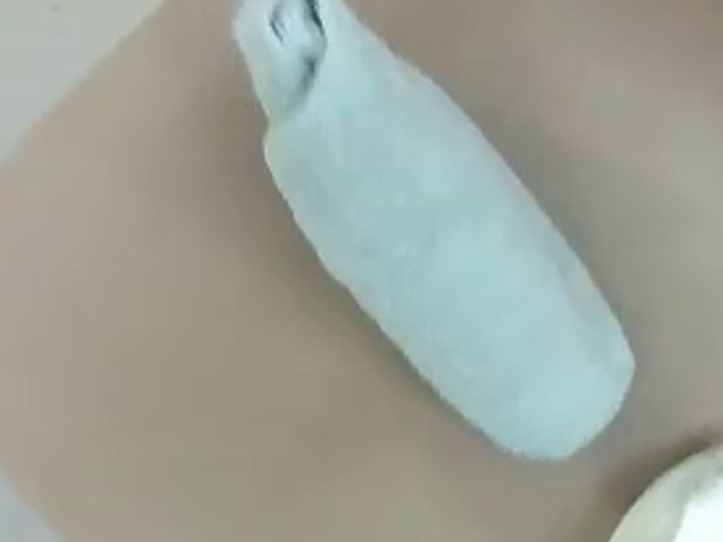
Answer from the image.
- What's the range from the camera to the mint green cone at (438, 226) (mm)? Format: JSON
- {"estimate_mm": 265}
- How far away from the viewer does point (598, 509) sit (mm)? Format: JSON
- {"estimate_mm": 422}
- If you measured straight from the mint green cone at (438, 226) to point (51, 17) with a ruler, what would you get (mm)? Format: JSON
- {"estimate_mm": 1211}
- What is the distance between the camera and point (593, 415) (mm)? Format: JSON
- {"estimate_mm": 383}
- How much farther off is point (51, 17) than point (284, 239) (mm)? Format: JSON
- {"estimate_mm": 894}
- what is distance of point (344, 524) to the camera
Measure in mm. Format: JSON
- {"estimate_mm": 439}
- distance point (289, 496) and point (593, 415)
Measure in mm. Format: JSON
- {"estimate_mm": 150}
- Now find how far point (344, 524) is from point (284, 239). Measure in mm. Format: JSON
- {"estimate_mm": 137}
